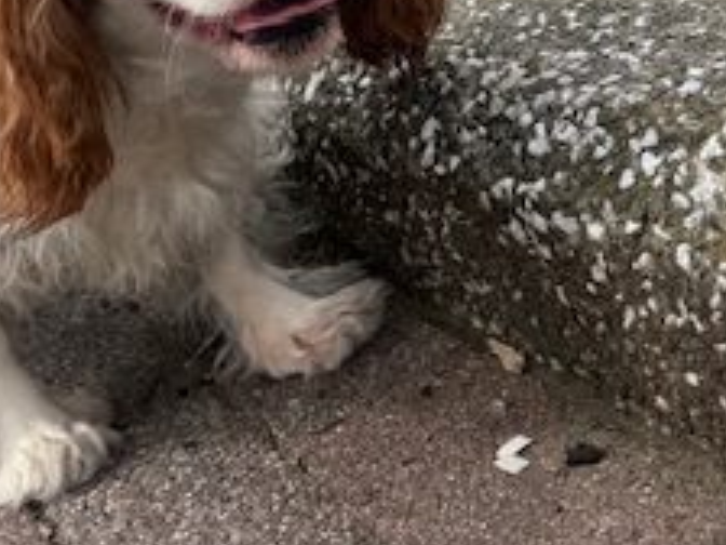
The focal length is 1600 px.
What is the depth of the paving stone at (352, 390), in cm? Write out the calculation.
Edge pixels: (260, 418), (435, 332)
Actual size ≈ 7.2 cm
Size in the image = √((435 − 260)² + (418 − 332)²) = 195 px
Depth = focal length × actual size / size in the image = 1600 × 7.2 / 195 = 59.1 cm
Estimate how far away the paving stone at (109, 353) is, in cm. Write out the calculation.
Edge pixels: (10, 330), (208, 338)
Actual size ≈ 8.8 cm
Size in the image = √((208 − 10)² + (338 − 330)²) = 198 px
Depth = focal length × actual size / size in the image = 1600 × 8.8 / 198 = 71.1 cm
